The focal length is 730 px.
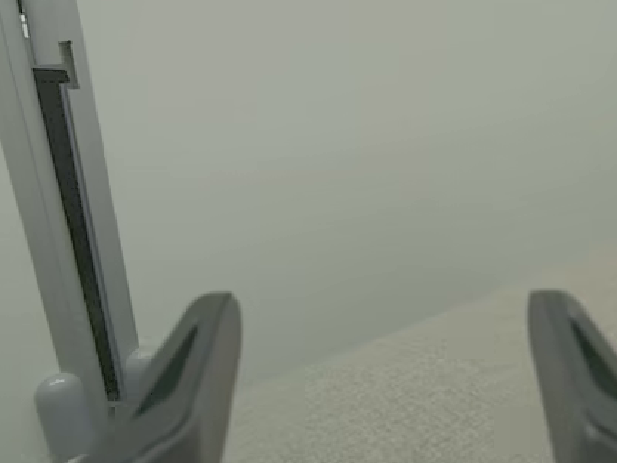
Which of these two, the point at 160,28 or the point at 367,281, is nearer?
the point at 160,28

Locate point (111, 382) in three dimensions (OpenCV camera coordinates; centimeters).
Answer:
(-17.8, 13.9, 68.4)

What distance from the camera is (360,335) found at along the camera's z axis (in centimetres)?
78.5

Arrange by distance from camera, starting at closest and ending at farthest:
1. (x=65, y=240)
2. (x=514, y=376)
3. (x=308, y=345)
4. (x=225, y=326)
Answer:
(x=225, y=326)
(x=514, y=376)
(x=65, y=240)
(x=308, y=345)

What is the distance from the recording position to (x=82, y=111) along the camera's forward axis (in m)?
0.58

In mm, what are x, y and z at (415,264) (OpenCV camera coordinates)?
(119, 37, 796)

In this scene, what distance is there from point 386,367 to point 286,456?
90mm

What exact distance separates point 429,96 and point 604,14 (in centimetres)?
26.0

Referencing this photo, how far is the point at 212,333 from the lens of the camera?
0.308 ft

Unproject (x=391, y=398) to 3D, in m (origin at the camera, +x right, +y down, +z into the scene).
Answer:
(0.040, 0.080, 0.343)

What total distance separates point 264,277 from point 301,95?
17.5cm

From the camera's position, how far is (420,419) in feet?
1.05

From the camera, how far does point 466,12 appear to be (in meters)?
0.72

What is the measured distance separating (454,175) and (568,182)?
0.19 meters

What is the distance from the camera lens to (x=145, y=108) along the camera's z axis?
60.0 centimetres

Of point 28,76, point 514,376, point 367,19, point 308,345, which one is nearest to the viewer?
point 514,376

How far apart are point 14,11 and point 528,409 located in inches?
17.50

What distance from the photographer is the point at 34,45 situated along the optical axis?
0.56 m

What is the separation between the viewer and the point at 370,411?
33.2 centimetres

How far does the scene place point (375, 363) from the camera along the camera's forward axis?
0.39 m

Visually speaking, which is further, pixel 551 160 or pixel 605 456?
pixel 551 160

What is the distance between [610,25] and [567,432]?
855 millimetres

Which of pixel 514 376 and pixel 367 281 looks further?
pixel 367 281
